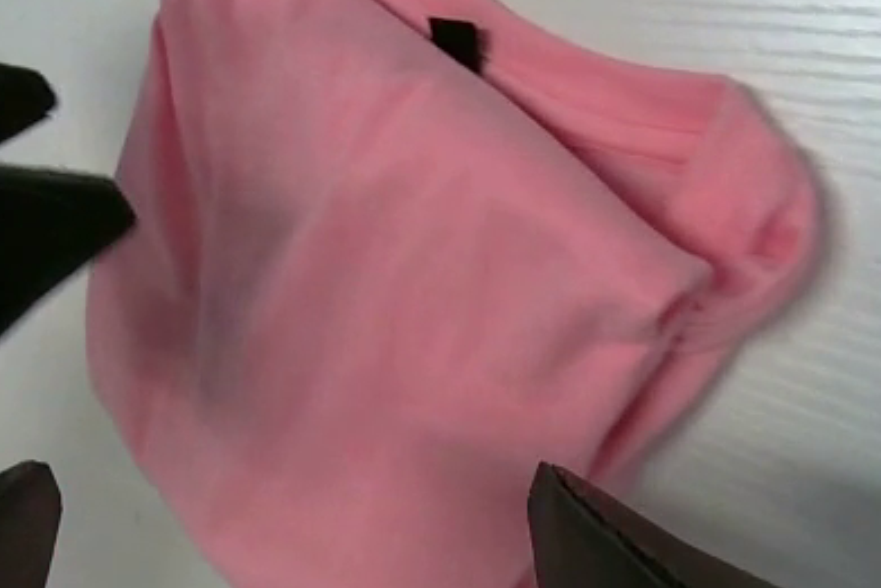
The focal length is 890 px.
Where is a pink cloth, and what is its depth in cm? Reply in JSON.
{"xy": [406, 280], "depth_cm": 23.7}
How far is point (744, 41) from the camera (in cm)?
19.8
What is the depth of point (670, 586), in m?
0.092
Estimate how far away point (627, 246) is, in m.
0.194
